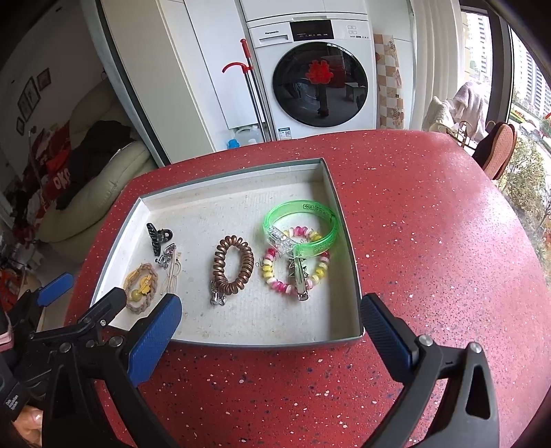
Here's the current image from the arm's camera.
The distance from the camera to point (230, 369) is 156 mm.
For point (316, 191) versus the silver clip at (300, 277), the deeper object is point (316, 191).
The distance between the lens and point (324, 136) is 356 mm.
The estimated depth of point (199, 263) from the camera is 230 mm.
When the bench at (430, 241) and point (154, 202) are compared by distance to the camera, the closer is the bench at (430, 241).
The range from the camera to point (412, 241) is 191 mm.
